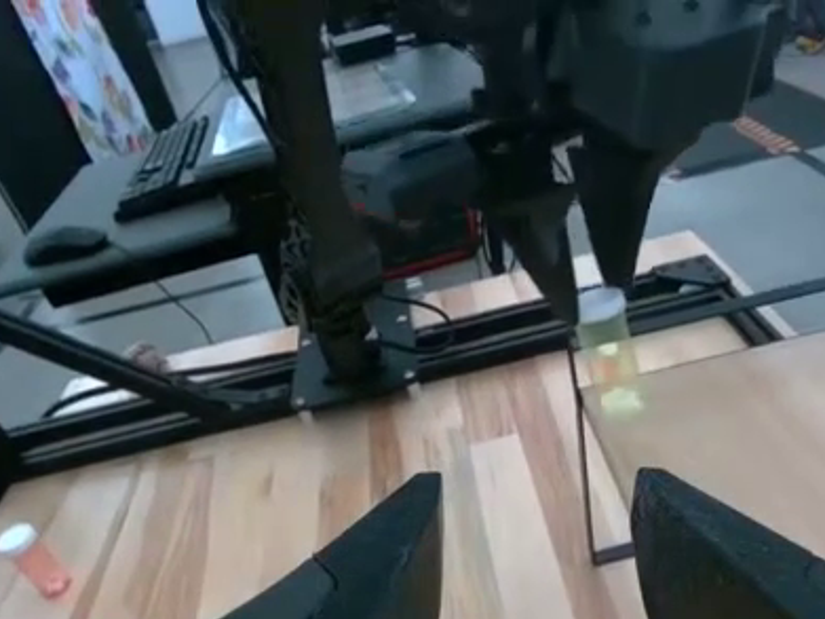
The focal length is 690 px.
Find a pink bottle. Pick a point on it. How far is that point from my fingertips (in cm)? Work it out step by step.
Where the fingertips would meet: pixel (540, 499), depth ≈ 10.9 cm
Pink bottle: pixel (17, 546), depth ≈ 50.3 cm
Ahead = object depth - fingertip depth = 50.3 - 10.9 = 39.4 cm
Right of the fingertips ≈ -35.0 cm
Down from the fingertips ≈ 10.3 cm
Straight-line distance = sqrt(ahead^2 + right^2 + down^2) = sqrt(39.4^2 + (-35.0)^2 + 10.3^2) = 53.7 cm
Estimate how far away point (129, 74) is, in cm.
318.7
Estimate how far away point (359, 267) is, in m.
0.58
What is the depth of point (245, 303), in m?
2.30
